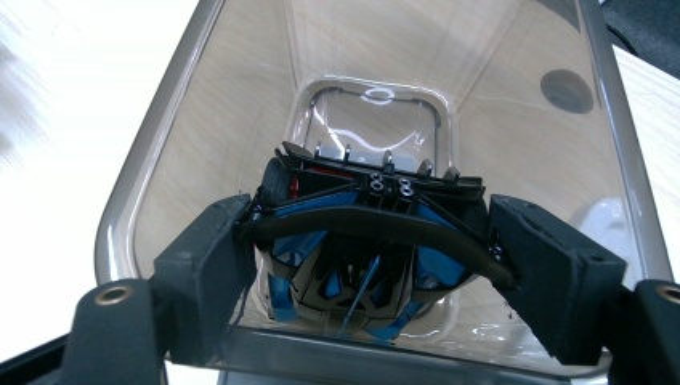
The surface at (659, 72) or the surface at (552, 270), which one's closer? the surface at (552, 270)
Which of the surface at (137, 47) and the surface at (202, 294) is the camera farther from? the surface at (137, 47)
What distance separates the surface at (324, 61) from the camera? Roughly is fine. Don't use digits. thirty centimetres
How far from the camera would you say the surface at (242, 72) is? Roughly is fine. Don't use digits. twenty-eight centimetres
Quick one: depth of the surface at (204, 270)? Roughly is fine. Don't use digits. six centimetres
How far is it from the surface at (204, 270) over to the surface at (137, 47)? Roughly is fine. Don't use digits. thirty-one centimetres
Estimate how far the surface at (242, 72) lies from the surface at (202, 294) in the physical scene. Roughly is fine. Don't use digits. twenty-five centimetres
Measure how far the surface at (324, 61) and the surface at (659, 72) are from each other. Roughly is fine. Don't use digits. thirty centimetres
